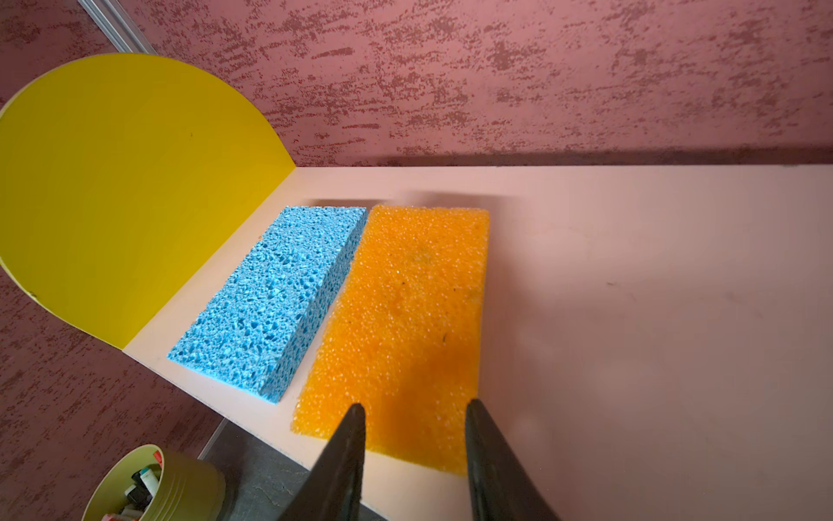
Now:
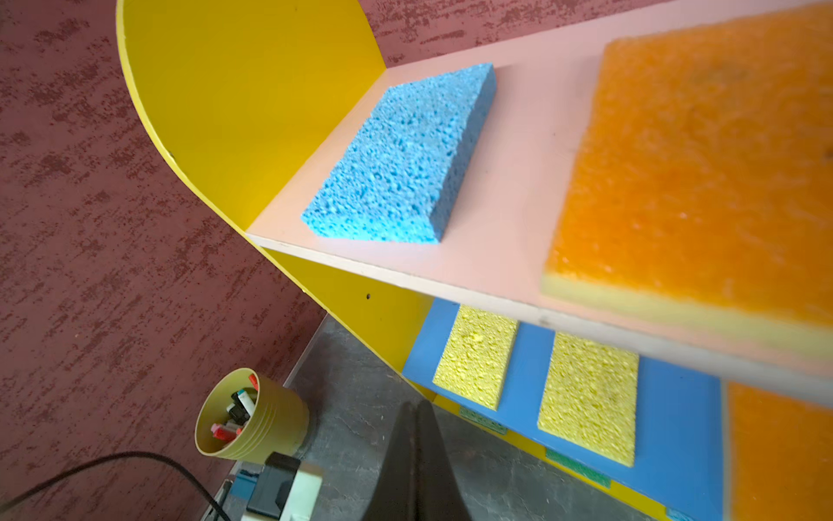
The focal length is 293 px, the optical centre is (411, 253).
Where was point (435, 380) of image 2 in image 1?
hidden
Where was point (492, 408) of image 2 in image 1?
hidden
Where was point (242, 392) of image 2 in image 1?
[146, 471]
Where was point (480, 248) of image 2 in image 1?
hidden
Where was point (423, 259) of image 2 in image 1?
[265, 417]
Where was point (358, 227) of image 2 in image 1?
[211, 379]
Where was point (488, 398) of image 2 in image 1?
hidden
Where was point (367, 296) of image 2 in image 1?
hidden
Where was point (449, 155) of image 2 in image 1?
[298, 318]
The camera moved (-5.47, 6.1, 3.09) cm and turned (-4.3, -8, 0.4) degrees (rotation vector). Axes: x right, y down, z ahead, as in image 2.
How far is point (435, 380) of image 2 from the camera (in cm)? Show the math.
Match in image 1: hidden, so can't triangulate
Estimated depth ≈ 34.9 cm
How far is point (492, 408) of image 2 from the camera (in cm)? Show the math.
Match in image 1: hidden, so can't triangulate
Estimated depth ≈ 31.2 cm
